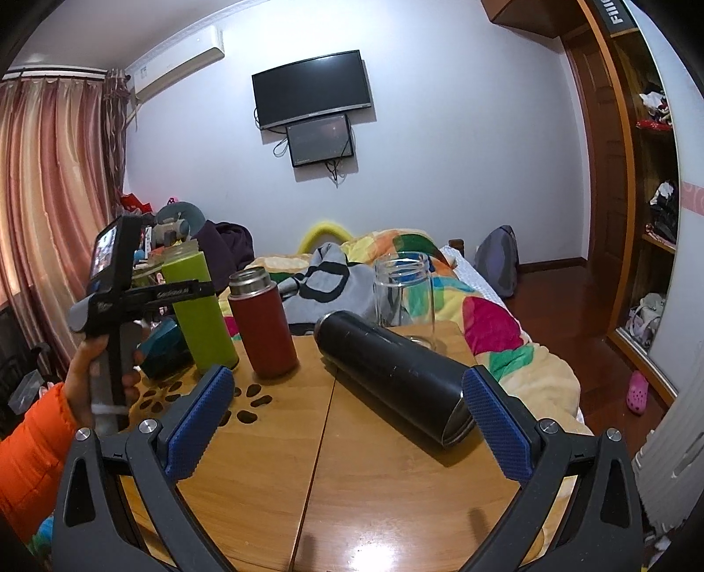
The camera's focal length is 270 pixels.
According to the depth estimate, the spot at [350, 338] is 0.27m from the camera.
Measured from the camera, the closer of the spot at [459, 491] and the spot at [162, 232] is the spot at [459, 491].
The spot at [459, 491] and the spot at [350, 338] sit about 0.17m from each other.
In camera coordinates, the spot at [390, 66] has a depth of 1.31m.
